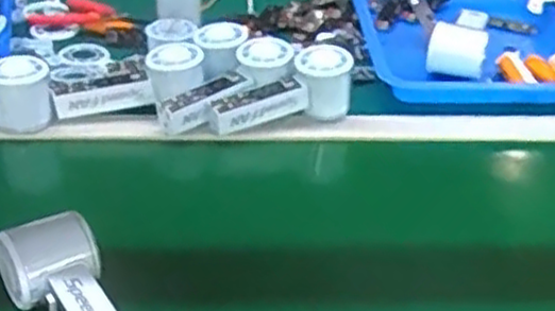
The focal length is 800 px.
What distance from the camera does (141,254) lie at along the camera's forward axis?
2.041ft

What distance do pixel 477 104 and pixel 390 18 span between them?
0.709 feet

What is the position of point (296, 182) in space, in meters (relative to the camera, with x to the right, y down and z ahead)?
(0.020, 0.028, 0.850)

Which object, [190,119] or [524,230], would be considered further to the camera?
[524,230]

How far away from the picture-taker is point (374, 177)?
857 millimetres

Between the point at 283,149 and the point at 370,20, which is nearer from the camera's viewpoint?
the point at 283,149

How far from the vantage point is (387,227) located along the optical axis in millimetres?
897

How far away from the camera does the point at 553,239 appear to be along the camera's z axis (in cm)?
86.6

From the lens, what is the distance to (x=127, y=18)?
949 mm

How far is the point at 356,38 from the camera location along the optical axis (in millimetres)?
960

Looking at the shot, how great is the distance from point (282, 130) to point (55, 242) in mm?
296

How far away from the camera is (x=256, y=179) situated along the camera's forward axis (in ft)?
2.77

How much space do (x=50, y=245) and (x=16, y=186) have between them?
292 millimetres

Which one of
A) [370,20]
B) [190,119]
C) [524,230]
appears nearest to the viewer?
[190,119]

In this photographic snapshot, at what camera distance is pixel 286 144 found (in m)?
0.81

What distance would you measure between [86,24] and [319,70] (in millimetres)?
328

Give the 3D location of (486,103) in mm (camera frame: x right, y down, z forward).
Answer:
(222, -55, 850)

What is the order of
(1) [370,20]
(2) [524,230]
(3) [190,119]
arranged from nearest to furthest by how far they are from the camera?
(3) [190,119], (2) [524,230], (1) [370,20]

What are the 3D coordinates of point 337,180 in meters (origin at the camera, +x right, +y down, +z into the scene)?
(0.065, 0.027, 0.857)

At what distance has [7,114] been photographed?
0.77 metres

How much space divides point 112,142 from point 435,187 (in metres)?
0.35

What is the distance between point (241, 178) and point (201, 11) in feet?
0.80

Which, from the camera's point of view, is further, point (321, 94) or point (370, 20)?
point (370, 20)
